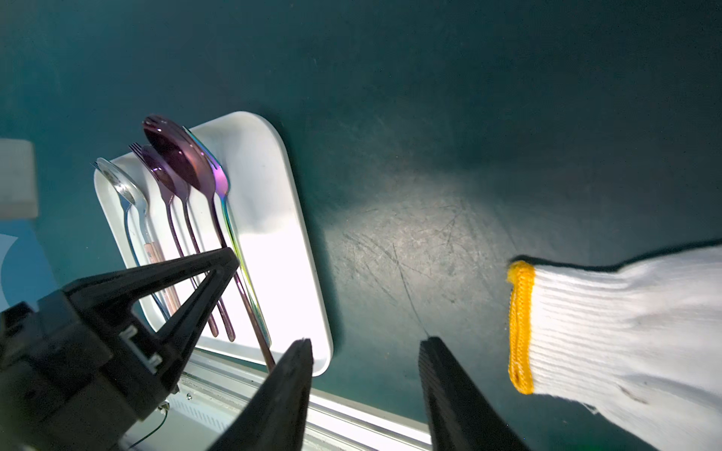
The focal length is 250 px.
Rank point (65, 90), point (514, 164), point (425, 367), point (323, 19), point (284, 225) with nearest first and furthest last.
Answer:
point (425, 367)
point (514, 164)
point (323, 19)
point (284, 225)
point (65, 90)

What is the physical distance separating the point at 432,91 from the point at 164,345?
0.647 feet

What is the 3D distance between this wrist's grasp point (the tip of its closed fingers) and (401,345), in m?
0.114

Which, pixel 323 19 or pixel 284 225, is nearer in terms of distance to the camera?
pixel 323 19

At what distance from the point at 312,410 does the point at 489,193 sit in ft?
0.868

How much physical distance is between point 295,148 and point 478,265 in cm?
14.8

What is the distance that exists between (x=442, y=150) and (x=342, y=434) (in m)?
0.270

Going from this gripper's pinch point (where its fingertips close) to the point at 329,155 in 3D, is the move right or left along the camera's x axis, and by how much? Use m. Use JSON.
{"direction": "left", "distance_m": 0.026}

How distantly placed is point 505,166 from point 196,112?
24.6cm

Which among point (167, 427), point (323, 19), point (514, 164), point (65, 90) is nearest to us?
point (514, 164)

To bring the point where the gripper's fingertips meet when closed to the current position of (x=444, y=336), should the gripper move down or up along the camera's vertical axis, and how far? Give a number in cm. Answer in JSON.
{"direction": "down", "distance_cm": 2.6}

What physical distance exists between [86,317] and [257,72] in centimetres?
16.7

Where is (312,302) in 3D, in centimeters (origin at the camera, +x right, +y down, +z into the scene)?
(-4.1, 6.6, 21.9)

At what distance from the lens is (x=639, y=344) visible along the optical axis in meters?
0.128

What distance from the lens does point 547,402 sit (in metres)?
0.162

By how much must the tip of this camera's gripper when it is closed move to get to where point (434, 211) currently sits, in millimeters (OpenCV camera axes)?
(43, -56, 66)

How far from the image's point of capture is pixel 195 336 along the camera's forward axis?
148mm

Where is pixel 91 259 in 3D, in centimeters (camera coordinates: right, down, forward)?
(-42.5, 5.9, 40.2)

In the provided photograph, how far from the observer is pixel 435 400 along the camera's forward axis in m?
0.085

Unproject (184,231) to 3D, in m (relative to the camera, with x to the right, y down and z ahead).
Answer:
(-0.190, 0.011, 0.275)

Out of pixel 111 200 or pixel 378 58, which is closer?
pixel 378 58

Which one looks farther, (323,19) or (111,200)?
(111,200)

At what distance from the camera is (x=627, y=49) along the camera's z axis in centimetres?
10.9

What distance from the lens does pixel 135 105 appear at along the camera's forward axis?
25.6 centimetres

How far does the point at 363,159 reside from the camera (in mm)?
171

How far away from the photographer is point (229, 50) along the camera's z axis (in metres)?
0.193

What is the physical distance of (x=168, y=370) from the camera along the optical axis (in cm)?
13.4
